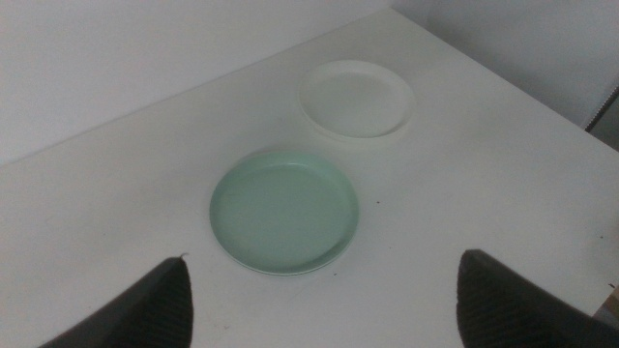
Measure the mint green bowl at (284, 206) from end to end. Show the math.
True span ≈ 18.5 cm
Opposite edges: (210, 213), (358, 213)
Span in pixels = 358 − 210 = 148 px
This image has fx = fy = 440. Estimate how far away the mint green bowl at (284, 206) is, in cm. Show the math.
Depth = focal length × true span ÷ span in pixels = 440 × 18.5 ÷ 148 = 55.0 cm
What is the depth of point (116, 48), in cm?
58.1
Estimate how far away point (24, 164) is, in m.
0.591
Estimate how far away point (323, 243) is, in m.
0.529
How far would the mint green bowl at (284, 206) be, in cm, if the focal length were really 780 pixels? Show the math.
Depth = focal length × true span ÷ span in pixels = 780 × 18.5 ÷ 148 = 97.5 cm
